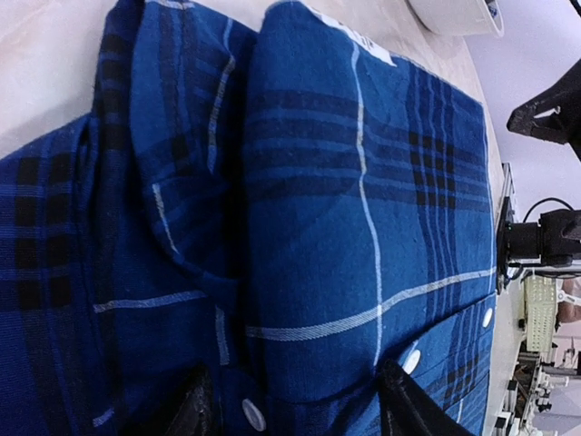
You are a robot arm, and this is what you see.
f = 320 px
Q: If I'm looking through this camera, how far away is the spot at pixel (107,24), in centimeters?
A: 7.9
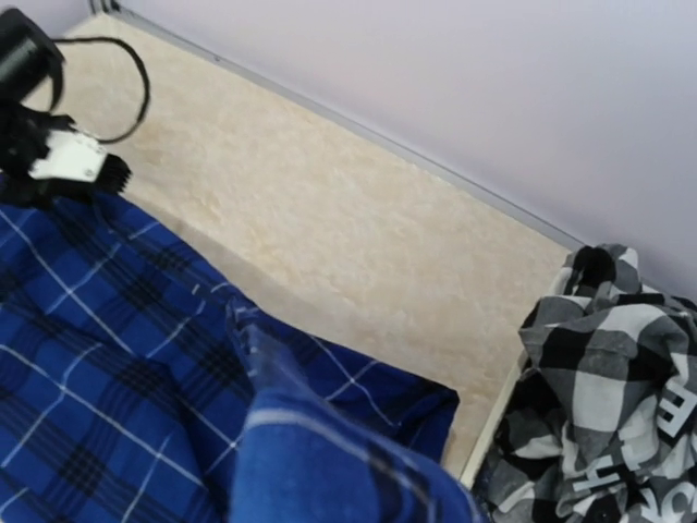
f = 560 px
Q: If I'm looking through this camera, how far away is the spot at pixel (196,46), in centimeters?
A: 82.8
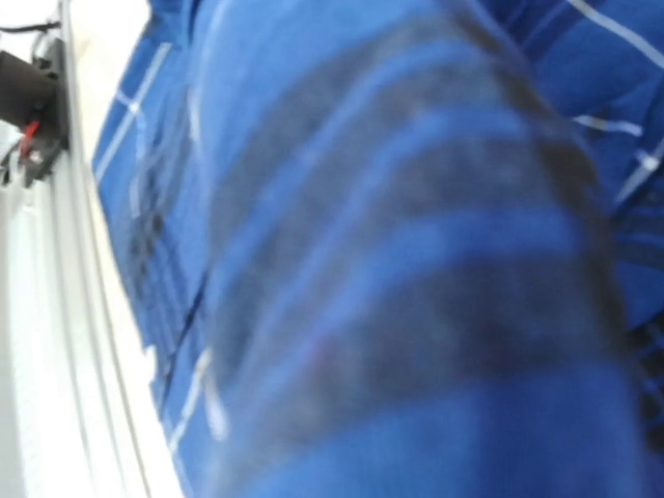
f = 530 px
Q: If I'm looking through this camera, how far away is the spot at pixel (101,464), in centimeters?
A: 26.1
